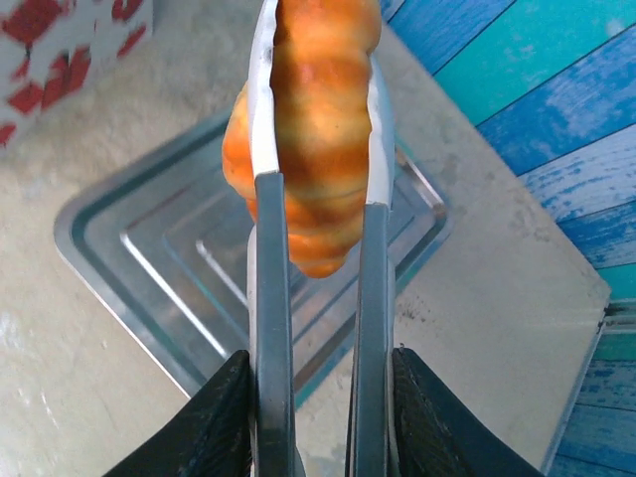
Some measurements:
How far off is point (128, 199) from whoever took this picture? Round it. 13in
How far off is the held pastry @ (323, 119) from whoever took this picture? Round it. 5in
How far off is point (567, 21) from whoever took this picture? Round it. 16in
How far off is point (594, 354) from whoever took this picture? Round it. 23in
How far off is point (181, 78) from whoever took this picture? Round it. 15in
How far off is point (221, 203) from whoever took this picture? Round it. 15in
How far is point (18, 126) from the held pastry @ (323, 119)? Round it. 12in
